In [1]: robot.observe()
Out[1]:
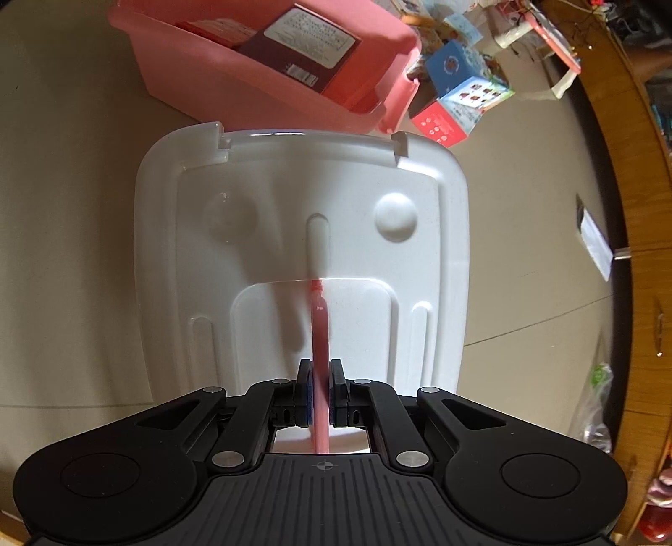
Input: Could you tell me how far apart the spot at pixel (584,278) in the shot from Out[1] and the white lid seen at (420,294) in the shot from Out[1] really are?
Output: 34.8 inches.
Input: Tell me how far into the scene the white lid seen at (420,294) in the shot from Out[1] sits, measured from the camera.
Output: 6.4 inches.
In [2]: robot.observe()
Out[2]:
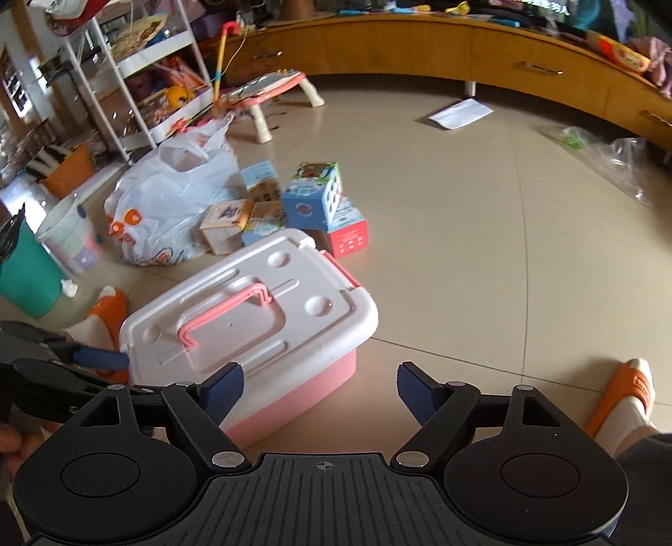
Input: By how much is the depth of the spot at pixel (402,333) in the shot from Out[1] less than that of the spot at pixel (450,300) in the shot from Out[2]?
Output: 12.2 inches.
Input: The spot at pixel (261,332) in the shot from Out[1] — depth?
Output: 5.9 inches.
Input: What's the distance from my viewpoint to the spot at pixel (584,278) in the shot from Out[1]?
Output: 26.5 inches.
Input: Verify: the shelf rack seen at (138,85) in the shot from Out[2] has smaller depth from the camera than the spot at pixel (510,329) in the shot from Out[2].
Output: No.
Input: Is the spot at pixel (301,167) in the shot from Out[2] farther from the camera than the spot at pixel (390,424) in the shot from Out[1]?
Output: Yes.
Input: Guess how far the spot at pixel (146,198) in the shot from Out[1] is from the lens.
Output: 4.9 inches.
